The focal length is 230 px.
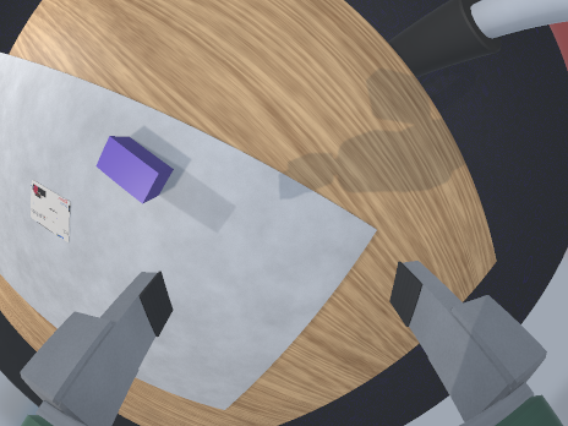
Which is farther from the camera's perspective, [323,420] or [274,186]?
[323,420]

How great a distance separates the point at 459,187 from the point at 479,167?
1.389m

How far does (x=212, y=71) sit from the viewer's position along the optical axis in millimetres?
163

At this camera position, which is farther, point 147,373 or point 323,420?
point 323,420

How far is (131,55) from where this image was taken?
146 mm

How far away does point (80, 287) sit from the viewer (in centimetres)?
20.0

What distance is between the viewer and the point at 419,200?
214 millimetres

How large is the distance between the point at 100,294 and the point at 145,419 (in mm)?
414

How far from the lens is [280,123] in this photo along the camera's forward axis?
0.598ft

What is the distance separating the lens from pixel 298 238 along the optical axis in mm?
208

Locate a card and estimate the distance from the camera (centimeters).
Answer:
(50, 211), 17.0 centimeters

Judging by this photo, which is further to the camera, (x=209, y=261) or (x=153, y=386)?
(x=153, y=386)

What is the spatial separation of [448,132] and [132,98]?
322mm

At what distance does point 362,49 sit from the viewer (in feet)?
0.551

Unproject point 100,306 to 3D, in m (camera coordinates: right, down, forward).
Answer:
(-0.235, 0.119, 0.210)

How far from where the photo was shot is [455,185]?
0.215m

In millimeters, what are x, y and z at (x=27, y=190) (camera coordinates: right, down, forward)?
(-328, -34, 158)

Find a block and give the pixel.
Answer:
[134, 168]

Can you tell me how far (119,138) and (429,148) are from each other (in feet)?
0.951
